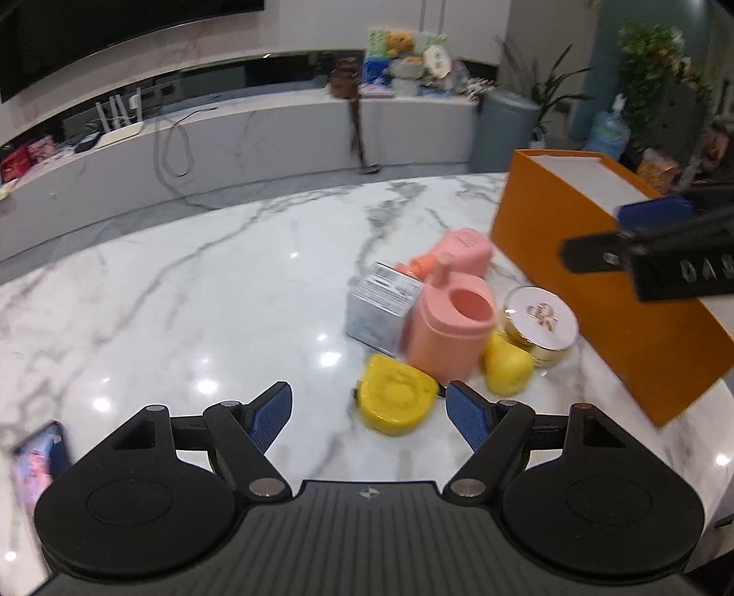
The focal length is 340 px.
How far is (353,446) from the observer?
0.21m

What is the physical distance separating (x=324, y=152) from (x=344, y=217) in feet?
3.25

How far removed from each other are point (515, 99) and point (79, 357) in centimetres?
152.0

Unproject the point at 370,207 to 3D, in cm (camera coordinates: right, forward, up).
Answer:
(0.2, 41.2, 12.2)

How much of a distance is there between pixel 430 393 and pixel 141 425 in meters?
0.19

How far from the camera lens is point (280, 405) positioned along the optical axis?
0.402 feet

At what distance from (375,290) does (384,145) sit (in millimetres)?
1232

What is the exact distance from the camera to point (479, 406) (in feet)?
0.35

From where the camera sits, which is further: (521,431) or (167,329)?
(167,329)

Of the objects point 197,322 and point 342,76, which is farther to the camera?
point 342,76

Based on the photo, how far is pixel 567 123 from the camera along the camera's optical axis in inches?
68.98

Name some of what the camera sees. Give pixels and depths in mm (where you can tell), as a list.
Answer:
- pink bottle (461, 252)
- pink cup (452, 328): 206 mm
- gold compact (542, 323): 261 mm
- orange box (596, 293): 263 mm
- silver box (383, 308): 239 mm
- yellow case (394, 400): 223 mm

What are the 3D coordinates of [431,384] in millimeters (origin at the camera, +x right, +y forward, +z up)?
(44, 233, -55)

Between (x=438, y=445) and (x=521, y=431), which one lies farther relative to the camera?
(x=438, y=445)

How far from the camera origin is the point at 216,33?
90.6cm

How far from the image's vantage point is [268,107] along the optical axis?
41.35 inches

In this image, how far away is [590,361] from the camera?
0.27 meters

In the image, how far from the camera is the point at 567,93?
155.9 cm
